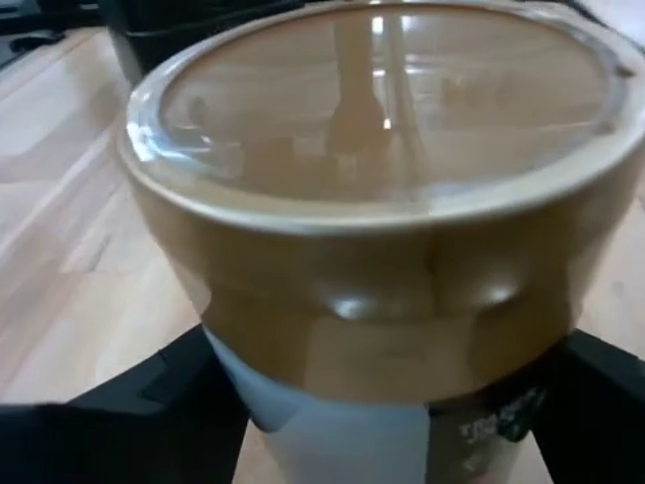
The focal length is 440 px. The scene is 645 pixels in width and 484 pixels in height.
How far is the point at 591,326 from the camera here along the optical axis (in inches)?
5.37

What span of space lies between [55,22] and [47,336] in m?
0.495

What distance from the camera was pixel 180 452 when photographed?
6.3 cm

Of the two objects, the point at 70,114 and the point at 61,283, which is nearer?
the point at 61,283

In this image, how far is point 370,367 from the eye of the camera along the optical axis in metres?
0.055

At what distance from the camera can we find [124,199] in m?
0.228

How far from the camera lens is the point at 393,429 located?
0.202 feet

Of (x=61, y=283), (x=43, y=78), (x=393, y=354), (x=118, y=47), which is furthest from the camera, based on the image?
(x=43, y=78)

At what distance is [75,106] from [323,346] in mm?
341

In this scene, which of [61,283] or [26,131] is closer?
[61,283]

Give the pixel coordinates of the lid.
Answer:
[403,114]

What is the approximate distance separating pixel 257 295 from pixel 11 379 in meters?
0.151

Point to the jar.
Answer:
[382,202]

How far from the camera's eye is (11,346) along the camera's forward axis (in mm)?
167

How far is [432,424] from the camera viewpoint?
0.200 ft

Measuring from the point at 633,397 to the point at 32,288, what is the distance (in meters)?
0.211

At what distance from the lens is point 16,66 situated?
408mm

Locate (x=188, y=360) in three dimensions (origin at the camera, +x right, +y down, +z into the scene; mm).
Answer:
(-22, 19, 72)

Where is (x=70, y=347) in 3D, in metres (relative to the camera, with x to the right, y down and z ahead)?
(-0.092, 0.039, 0.163)
